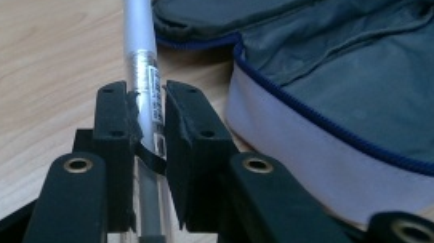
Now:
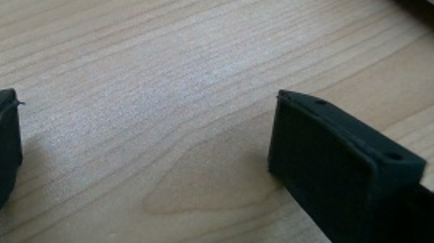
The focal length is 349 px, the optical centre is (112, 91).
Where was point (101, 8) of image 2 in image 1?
hidden
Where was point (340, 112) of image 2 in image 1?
on the gripper
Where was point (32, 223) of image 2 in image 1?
out of view
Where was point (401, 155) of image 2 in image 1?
on the gripper
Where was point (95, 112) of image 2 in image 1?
out of view
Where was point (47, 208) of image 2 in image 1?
out of view
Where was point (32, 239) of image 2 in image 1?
out of view
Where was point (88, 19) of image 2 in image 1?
hidden
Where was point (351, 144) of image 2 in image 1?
on the gripper
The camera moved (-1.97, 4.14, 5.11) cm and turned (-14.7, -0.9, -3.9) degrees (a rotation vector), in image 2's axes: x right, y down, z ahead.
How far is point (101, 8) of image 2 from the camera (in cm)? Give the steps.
Same point in image 1: hidden, so can't triangulate
Depth ~ 13.4 cm
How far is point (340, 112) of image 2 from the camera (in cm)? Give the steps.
Same point in image 1: it moves with the camera, so can't triangulate
Depth ~ 7.6 cm
